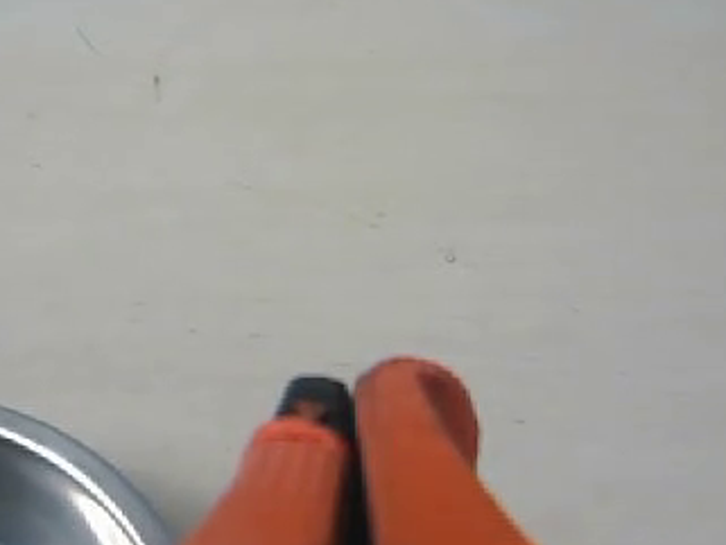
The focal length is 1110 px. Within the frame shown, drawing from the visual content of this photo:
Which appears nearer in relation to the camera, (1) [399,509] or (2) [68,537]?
(1) [399,509]

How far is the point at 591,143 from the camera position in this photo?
459mm

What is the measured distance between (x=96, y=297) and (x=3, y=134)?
122 millimetres

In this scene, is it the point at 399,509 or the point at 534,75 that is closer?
the point at 399,509

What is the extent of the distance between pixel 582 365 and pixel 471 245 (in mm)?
69

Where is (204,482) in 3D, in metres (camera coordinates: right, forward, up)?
(-0.046, 0.333, -0.061)

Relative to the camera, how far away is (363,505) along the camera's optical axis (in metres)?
0.10

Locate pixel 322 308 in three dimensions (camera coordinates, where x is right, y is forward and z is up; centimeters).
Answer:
(-1.4, 38.8, -1.2)

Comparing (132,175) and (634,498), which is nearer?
(634,498)

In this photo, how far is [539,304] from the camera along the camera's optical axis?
387mm

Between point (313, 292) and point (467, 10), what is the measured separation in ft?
0.73

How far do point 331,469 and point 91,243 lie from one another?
1.112 feet

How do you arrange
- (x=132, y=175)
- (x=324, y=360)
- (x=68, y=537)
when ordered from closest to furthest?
(x=68, y=537) → (x=324, y=360) → (x=132, y=175)

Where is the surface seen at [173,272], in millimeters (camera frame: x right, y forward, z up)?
(-69, 404, 0)

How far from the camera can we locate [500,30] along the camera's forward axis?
53.5 cm

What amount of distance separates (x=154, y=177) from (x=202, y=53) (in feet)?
0.34

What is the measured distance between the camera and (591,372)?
36.2cm

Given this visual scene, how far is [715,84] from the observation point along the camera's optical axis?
49.0 cm

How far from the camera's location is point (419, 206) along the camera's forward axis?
0.43 meters

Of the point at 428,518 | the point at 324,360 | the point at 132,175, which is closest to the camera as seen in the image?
the point at 428,518

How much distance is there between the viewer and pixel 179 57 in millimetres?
524

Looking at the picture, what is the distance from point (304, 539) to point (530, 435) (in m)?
0.27

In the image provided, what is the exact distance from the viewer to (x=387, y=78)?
0.50 m
